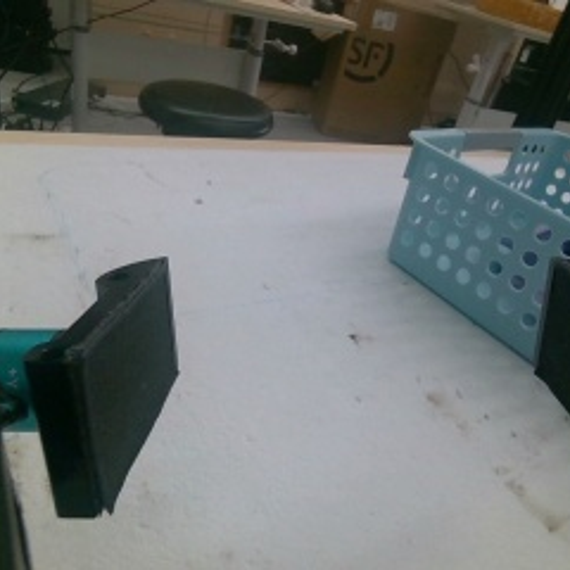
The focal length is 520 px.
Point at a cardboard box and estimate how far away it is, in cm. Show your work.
Location: (385, 58)
Edge pixels: (329, 58), (431, 92)
Apparent size = √((431 - 329)² + (92 - 58)²) = 108 px
Real size ≈ 54.9 cm
Depth = focal length × real size / apparent size = 520 × 54.9 / 108 = 264.3 cm
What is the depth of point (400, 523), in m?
0.186
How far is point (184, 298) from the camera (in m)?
0.263
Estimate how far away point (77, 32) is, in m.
1.497
